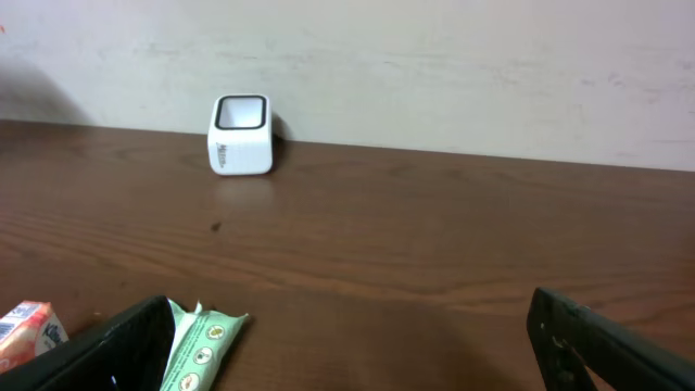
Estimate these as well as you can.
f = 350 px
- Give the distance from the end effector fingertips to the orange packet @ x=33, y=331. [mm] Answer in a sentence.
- The gap from the gripper tips to the orange packet @ x=33, y=331 is around 244 millimetres.
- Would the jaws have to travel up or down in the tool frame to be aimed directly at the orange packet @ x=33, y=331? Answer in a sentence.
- To aim directly at the orange packet @ x=33, y=331, the end effector must shift, in its own frame, down.
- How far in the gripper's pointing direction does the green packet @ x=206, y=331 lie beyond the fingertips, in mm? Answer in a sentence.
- Measured along the approach axis, the fingertips are short of the green packet @ x=206, y=331 by 114 millimetres.
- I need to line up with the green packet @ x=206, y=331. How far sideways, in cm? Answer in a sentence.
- I need to move sideways to line up with the green packet @ x=206, y=331, and the move is 9.9 centimetres left.
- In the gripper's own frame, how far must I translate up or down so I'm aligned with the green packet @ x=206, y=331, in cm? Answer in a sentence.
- The up/down offset of the green packet @ x=206, y=331 from the tool axis, in the tool frame, is 12.2 centimetres down.
